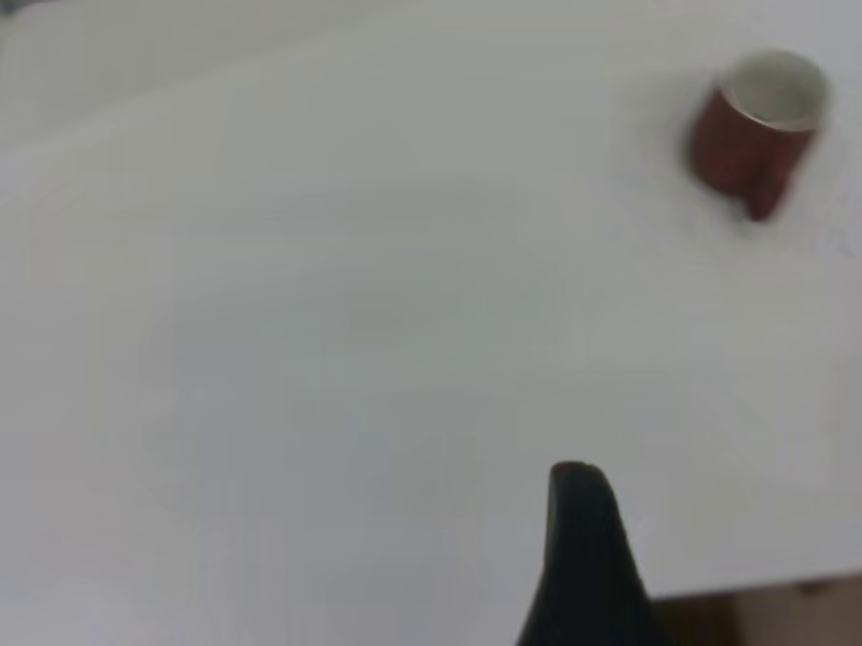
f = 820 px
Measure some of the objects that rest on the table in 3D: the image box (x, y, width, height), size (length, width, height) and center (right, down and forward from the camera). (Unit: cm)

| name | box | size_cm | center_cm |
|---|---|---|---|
| red mug | [690, 51, 138, 170] | [7.8, 7.7, 10.9] | [23.6, -13.4, 60.4] |

